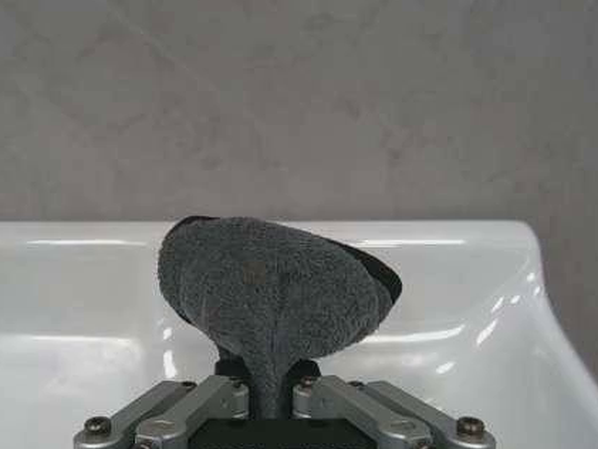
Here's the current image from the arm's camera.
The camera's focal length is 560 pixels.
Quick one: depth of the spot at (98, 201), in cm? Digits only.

31.6

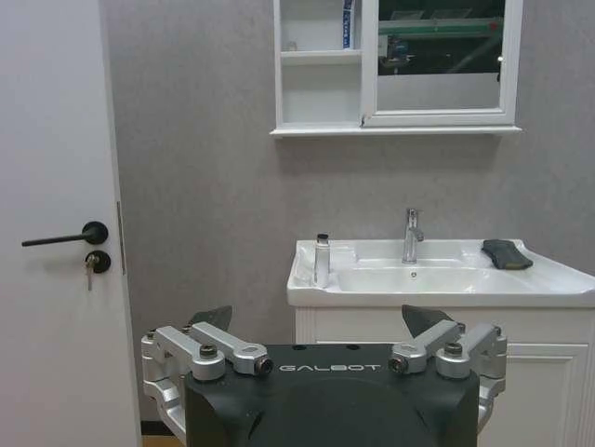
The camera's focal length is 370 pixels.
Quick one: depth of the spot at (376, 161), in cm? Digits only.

129.4

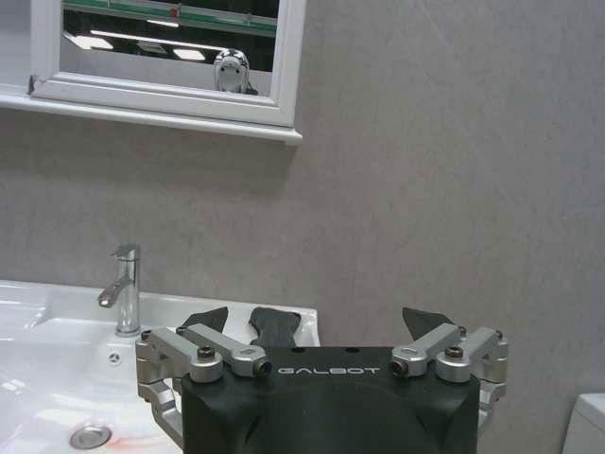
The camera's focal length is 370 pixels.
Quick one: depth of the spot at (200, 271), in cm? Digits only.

83.9

